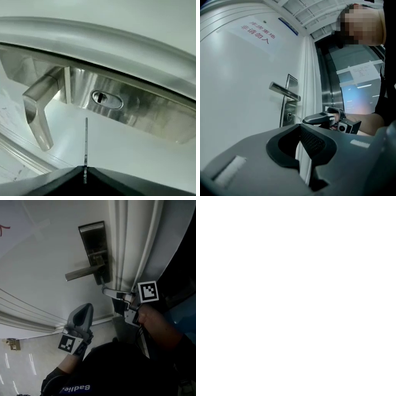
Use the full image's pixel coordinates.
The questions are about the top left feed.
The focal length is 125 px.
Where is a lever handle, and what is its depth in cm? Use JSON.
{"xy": [39, 110], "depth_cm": 13.9}
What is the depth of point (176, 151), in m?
0.164
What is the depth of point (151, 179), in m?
0.275
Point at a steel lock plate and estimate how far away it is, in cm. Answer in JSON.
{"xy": [165, 115], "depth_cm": 12.2}
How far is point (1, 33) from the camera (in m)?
0.108
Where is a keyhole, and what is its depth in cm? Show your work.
Pixel: (107, 100)
Opposite edges: (91, 95), (123, 105)
Apparent size = √((123 − 91)² + (105 − 95)²) = 34 px
Real size ≈ 3.9 cm
Distance = focal length × real size / apparent size = 125 × 3.9 / 34 = 14.3 cm
